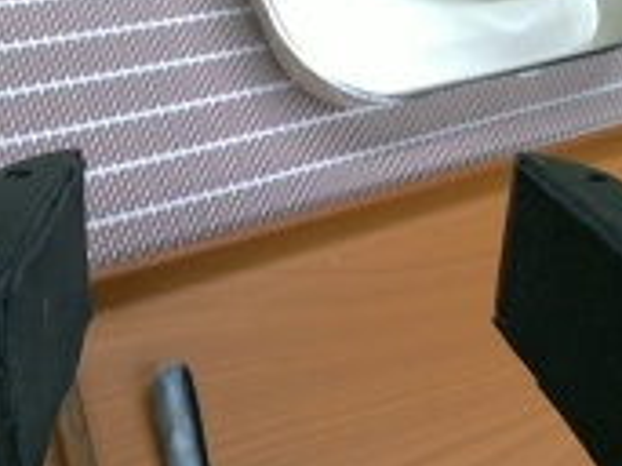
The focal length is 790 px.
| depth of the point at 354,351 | 7.9 in |
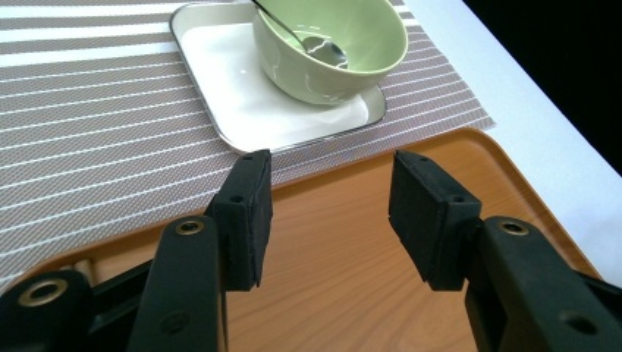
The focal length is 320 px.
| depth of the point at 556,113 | 15.7 in |
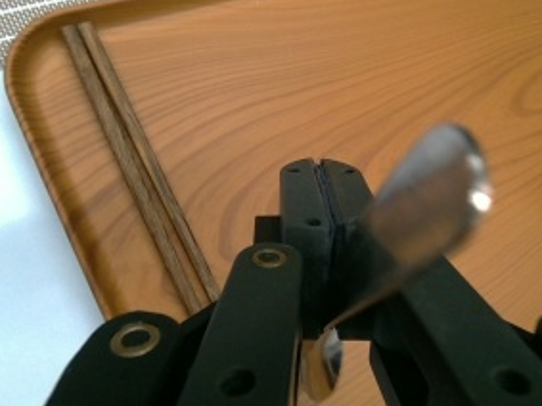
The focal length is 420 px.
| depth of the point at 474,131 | 9.6 in |
